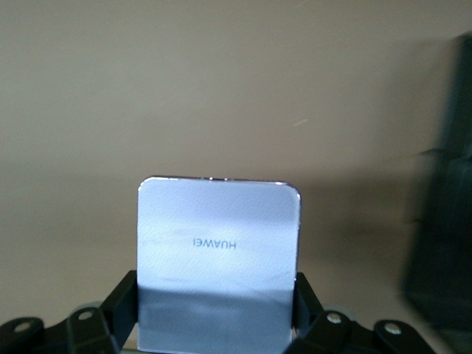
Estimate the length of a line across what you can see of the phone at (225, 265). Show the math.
Actual size ~ 7.5 cm
Edges: (137, 264), (296, 267)
Apparent size = sqrt((296 - 137)**2 + (267 - 264)**2) = 159 px
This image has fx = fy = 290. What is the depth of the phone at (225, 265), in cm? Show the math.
Distance = focal length * actual size / apparent size = 290 * 7.5 / 159 = 13.7 cm
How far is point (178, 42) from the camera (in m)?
0.34
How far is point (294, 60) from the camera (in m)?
0.33
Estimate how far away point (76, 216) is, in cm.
37.9
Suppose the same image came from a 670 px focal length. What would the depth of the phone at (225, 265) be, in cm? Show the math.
Distance = focal length * actual size / apparent size = 670 * 7.5 / 159 = 31.6 cm
